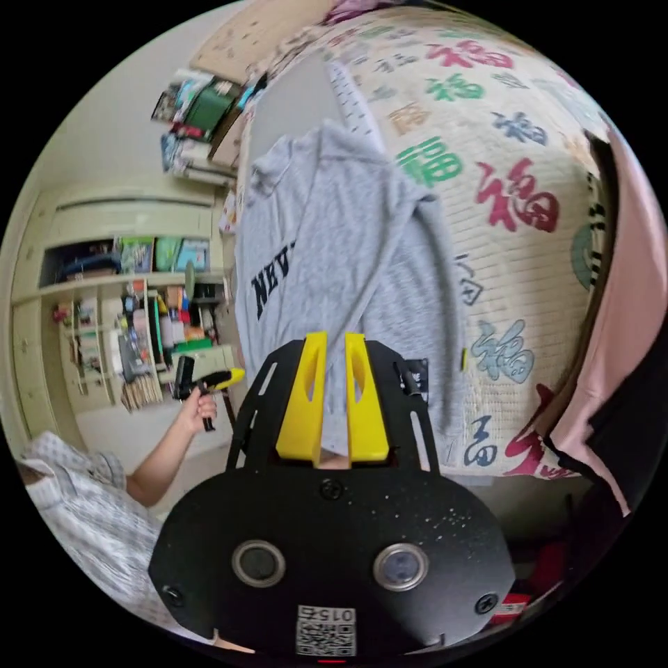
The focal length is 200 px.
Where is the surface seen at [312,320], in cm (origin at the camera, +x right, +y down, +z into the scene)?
(-5.8, -4.7, 45.6)

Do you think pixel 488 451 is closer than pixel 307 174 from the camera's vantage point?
Yes

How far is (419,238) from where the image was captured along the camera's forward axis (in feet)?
0.97

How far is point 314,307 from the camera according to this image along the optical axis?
0.45 meters

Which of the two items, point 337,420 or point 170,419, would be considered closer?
point 337,420

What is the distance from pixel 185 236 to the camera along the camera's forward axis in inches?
78.80

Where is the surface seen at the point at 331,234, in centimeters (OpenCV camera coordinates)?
(-1.2, -22.9, 39.2)

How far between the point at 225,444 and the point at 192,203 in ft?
12.97

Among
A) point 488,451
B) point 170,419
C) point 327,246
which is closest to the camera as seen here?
point 488,451

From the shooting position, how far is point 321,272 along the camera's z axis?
1.378ft

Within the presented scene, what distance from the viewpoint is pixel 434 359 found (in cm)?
31.5

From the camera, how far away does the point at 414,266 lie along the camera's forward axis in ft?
1.01

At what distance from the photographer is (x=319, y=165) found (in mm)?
399

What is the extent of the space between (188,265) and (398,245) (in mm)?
2257

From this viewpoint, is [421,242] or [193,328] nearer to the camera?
[421,242]

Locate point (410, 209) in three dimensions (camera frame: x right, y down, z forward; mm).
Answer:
(123, -217, 271)

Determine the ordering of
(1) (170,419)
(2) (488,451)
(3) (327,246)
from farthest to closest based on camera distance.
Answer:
(1) (170,419) → (3) (327,246) → (2) (488,451)

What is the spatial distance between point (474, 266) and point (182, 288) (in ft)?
9.76

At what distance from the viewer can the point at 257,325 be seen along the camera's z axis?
65.4 centimetres

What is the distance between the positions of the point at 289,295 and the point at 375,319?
0.837ft

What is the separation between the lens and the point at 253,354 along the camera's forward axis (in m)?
0.70

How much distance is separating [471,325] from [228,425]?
12.398ft

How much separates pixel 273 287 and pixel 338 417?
0.41m
